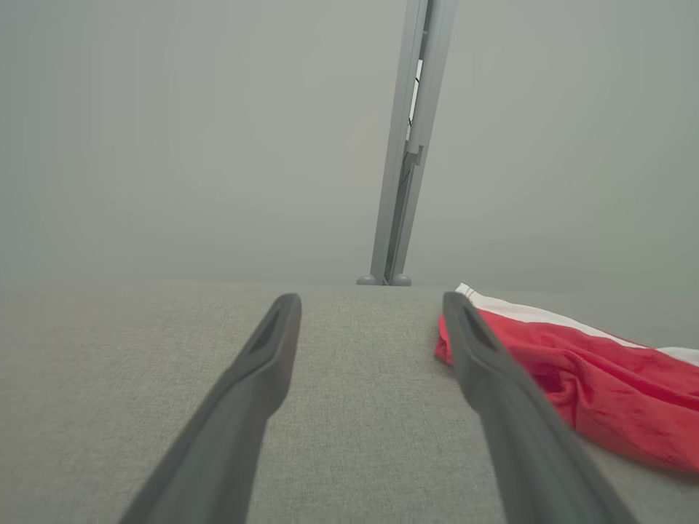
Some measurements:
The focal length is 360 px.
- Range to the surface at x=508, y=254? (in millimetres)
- 714 mm
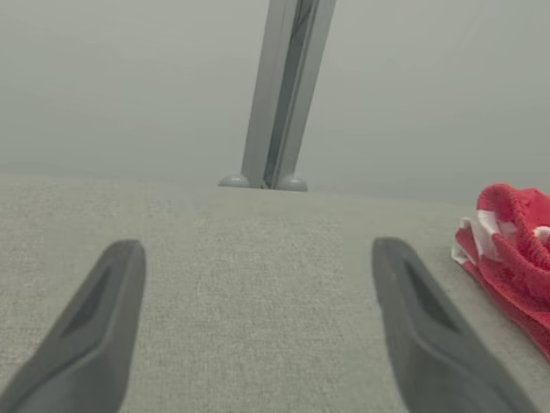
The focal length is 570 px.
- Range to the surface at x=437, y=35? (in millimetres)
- 644 mm
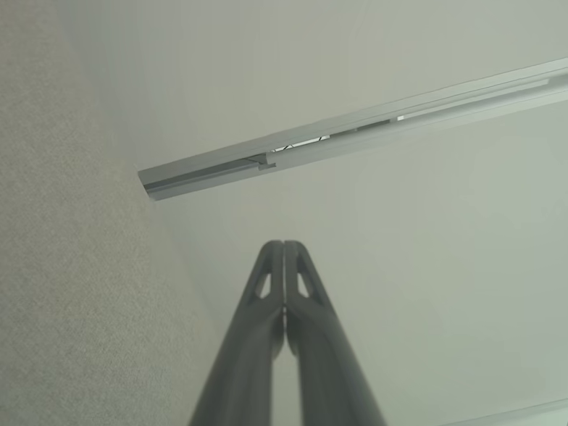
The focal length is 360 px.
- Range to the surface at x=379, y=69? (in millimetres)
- 579 mm
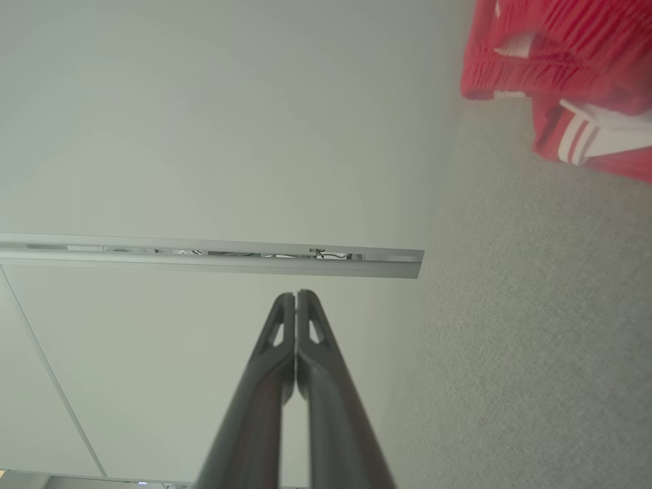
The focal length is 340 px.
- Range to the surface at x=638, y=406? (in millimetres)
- 153 mm
